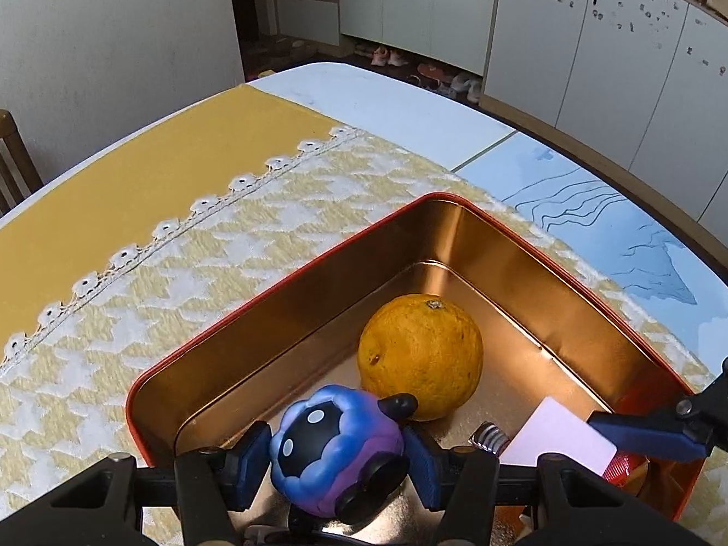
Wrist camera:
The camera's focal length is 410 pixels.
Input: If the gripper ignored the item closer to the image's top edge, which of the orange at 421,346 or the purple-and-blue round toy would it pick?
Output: The purple-and-blue round toy
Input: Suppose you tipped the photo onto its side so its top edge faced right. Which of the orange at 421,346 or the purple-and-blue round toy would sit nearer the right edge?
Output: The orange
